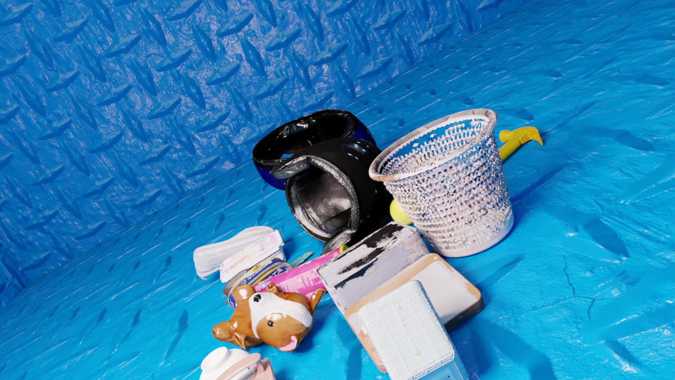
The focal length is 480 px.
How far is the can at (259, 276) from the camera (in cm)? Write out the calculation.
Edge pixels: (227, 302), (286, 261)
Real size ≈ 15.3 cm
Size in the image = √((286 − 227)² + (302 − 261)²) = 72 px
Distance from the camera = focal length × real size / size in the image = 480 × 15.3 / 72 = 102.0 cm
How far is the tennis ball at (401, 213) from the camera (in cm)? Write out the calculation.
Edge pixels: (392, 199), (411, 224)
Real size ≈ 6.5 cm
Size in the image = √((411 − 392)² + (224 − 199)²) = 31 px
Distance from the camera = focal length × real size / size in the image = 480 × 6.5 / 31 = 100.6 cm
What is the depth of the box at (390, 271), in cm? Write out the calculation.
Edge pixels: (362, 347), (467, 279)
Real size ≈ 19.6 cm
Size in the image = √((467 − 362)² + (347 − 279)²) = 125 px
Distance from the camera = focal length × real size / size in the image = 480 × 19.6 / 125 = 75.3 cm
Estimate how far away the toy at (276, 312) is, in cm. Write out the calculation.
Edge pixels: (212, 332), (325, 291)
Real size ≈ 21.2 cm
Size in the image = √((325 − 212)² + (332 − 291)²) = 120 px
Distance from the camera = focal length × real size / size in the image = 480 × 21.2 / 120 = 84.8 cm
